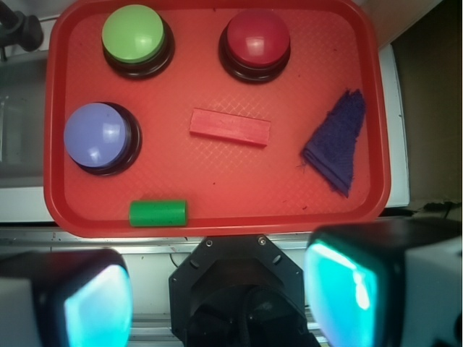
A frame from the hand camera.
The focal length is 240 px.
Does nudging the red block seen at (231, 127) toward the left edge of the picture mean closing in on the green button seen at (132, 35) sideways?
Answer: Yes
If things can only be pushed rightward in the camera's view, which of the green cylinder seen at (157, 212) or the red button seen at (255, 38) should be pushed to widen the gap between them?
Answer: The red button
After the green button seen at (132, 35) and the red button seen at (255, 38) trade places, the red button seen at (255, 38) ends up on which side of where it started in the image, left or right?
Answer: Left
